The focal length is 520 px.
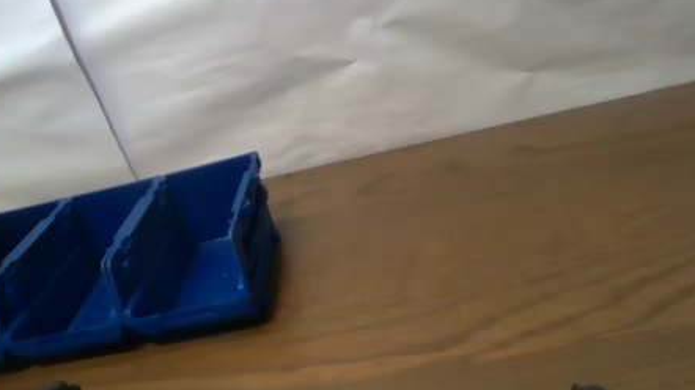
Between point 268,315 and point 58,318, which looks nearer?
point 268,315

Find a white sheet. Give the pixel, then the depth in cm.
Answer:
[459,19], 55.2 cm

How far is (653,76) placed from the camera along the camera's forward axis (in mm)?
586

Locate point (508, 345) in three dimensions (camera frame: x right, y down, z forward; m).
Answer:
(0.099, 0.092, 0.313)

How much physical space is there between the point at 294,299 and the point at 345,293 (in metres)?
0.041

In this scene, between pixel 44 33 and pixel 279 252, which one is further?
pixel 44 33

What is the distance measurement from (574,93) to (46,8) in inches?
22.40

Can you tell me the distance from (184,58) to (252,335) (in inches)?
12.57

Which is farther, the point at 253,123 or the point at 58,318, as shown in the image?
the point at 253,123

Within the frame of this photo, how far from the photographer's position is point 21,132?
581 millimetres

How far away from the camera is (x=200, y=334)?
38.9cm

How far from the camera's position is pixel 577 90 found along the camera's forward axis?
0.592 metres

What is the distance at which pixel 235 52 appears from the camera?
54.7 centimetres

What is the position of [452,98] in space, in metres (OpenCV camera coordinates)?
(0.117, -0.108, 0.591)

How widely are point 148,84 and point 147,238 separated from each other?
222 mm

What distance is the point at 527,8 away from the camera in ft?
1.807

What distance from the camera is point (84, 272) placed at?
0.474 meters

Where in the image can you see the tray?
(191,280)

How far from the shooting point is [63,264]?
0.449 meters
